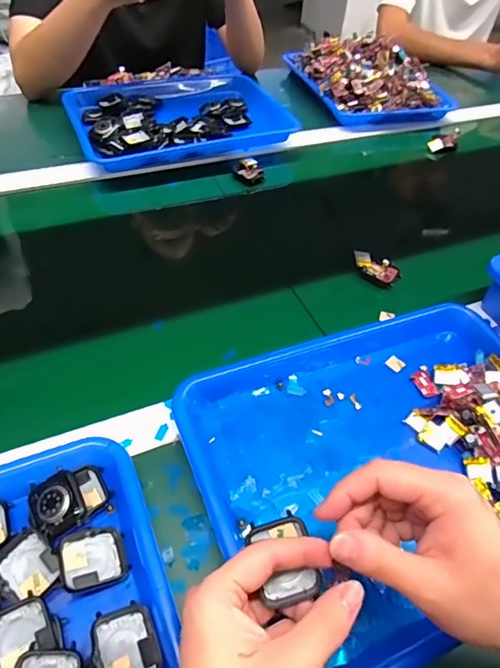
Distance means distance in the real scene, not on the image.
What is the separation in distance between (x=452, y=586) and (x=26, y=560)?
27.0 centimetres

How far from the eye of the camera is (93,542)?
1.068 feet

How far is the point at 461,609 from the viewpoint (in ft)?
0.757

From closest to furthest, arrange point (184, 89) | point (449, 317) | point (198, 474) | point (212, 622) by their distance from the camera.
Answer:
1. point (212, 622)
2. point (198, 474)
3. point (449, 317)
4. point (184, 89)

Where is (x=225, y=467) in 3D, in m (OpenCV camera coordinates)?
(-0.020, 0.108, 0.376)

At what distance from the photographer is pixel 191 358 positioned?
109.5 centimetres

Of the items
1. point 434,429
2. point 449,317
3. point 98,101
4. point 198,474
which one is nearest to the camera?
point 198,474

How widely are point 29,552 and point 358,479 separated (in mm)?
231

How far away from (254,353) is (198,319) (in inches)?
6.08

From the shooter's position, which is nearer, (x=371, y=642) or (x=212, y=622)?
(x=212, y=622)

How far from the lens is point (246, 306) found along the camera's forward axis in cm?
107.5

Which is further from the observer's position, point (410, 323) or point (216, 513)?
point (410, 323)

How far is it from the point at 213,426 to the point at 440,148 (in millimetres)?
640

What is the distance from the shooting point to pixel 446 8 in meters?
1.119

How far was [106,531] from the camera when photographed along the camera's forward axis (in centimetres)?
33.3

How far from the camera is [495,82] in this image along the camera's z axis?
992 mm

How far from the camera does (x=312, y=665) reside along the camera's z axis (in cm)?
21.6

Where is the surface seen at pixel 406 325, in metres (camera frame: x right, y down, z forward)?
(0.166, -0.009, 0.487)

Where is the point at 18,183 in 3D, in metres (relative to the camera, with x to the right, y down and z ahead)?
(-0.317, -0.205, 0.632)

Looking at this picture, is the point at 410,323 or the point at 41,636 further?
the point at 410,323

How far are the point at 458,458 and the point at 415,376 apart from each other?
0.290 ft

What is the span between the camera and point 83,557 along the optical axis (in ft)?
1.042

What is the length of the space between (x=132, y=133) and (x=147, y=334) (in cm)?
50.7
